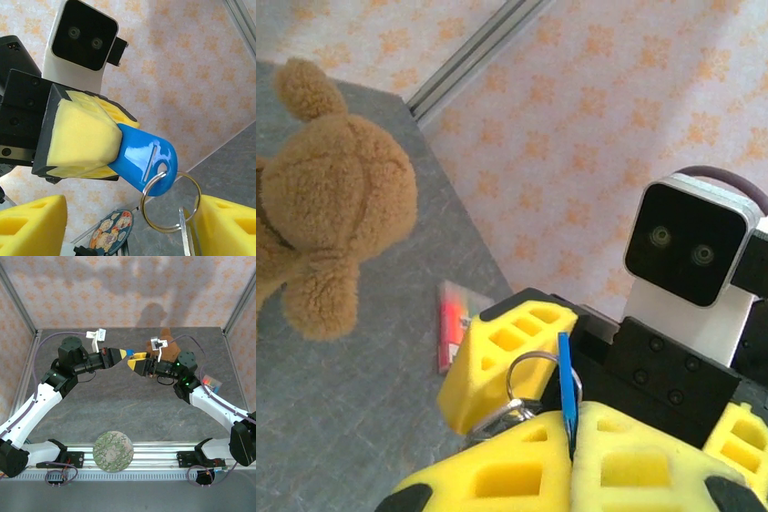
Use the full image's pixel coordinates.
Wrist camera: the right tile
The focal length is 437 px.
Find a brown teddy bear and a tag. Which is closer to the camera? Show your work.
Brown teddy bear: pixel (312, 222), depth ≈ 31.1 cm
Tag: pixel (565, 383), depth ≈ 9.4 cm
Depths: 9.4 < 31.1
Answer: tag
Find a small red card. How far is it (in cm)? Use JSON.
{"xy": [451, 322], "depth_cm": 58.7}
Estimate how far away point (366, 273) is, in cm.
53.2
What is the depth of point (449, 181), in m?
0.785
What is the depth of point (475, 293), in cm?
65.7
